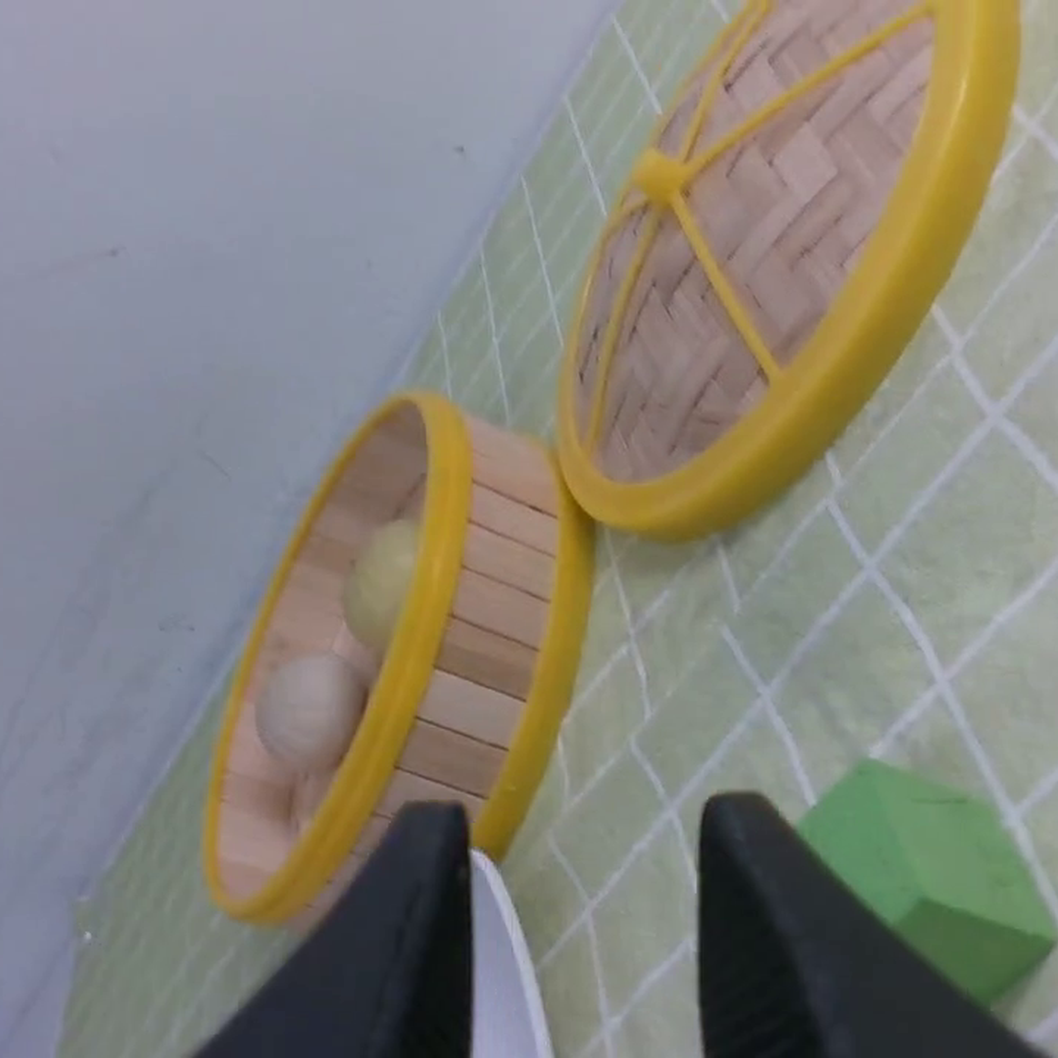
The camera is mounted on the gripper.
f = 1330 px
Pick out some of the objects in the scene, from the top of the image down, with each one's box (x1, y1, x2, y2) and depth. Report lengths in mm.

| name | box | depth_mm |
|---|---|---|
| woven bamboo steamer lid | [557, 0, 1018, 539] | 396 |
| bamboo steamer basket | [203, 392, 594, 923] | 456 |
| green block | [798, 760, 1058, 1004] | 252 |

